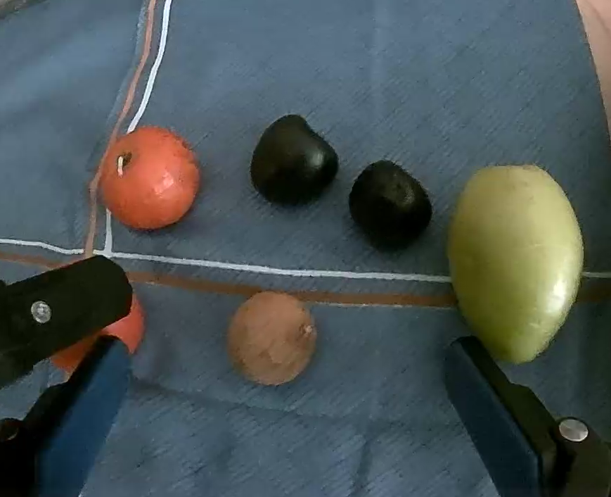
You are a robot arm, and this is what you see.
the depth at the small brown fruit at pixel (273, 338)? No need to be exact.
113 mm
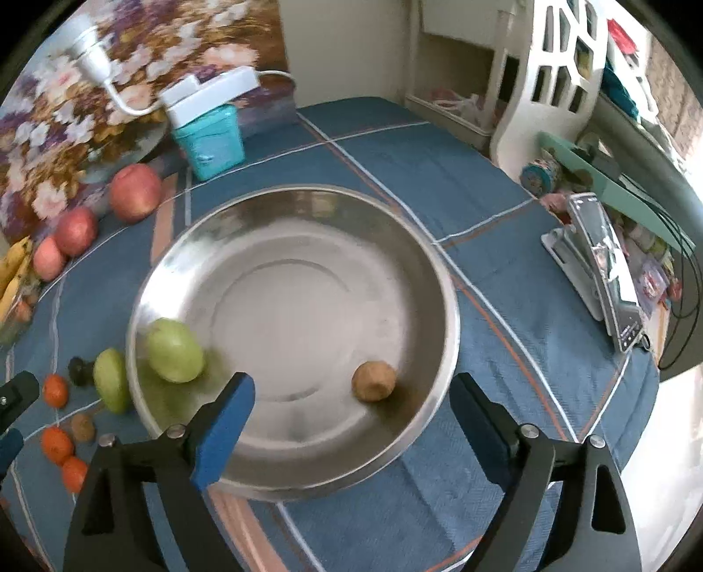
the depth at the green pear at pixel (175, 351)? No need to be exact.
134 mm
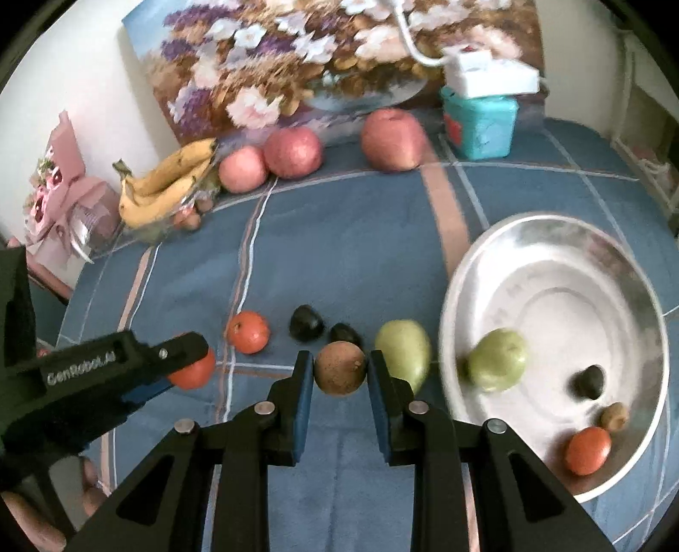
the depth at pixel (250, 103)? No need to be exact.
298 mm
